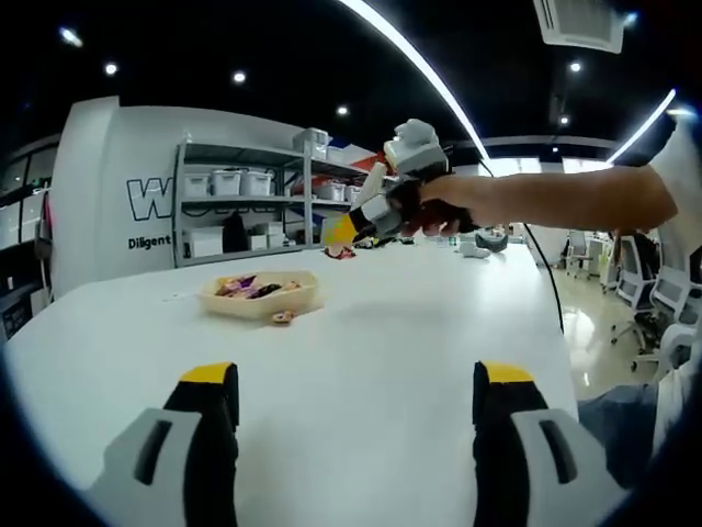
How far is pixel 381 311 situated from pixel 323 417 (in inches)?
8.02

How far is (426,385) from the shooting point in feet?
0.481

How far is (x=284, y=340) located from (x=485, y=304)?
281 mm

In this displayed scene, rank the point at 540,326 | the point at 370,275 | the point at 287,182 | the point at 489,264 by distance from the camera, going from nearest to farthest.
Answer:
the point at 540,326, the point at 370,275, the point at 489,264, the point at 287,182

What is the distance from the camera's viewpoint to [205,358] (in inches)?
6.92

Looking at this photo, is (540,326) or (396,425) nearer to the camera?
(396,425)

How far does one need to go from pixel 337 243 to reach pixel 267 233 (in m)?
2.452

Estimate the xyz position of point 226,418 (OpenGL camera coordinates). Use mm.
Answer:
(-49, -59, -64)

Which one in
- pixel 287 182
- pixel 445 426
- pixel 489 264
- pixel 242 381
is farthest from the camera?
pixel 287 182

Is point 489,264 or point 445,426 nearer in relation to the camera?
point 445,426

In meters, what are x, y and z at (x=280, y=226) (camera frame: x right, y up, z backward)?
(-0.891, 0.445, -2.625)

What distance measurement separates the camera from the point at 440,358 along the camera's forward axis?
0.182 metres

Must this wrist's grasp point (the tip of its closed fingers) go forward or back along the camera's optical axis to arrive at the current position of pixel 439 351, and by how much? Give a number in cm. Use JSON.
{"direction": "forward", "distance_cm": 6.8}

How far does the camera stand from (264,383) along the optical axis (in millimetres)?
151

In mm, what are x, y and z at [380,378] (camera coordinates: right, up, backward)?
(19, -87, -162)

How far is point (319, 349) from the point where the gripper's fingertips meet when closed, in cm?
9.7

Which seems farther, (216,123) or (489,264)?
(216,123)

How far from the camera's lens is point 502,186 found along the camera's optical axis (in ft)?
0.681

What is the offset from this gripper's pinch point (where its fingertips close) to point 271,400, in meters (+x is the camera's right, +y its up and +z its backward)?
(-0.056, -0.044, -0.009)

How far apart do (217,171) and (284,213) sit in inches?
50.07

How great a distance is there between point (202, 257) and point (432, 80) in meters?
3.012

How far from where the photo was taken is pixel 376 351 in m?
0.204

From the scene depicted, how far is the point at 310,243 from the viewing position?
8.432ft

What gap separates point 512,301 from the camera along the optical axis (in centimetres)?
30.2

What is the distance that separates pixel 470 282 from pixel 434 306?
0.177m

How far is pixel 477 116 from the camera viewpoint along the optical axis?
313.3 cm

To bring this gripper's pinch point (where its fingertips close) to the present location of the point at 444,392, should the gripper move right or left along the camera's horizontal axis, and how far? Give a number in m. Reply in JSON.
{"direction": "right", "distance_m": 0.065}
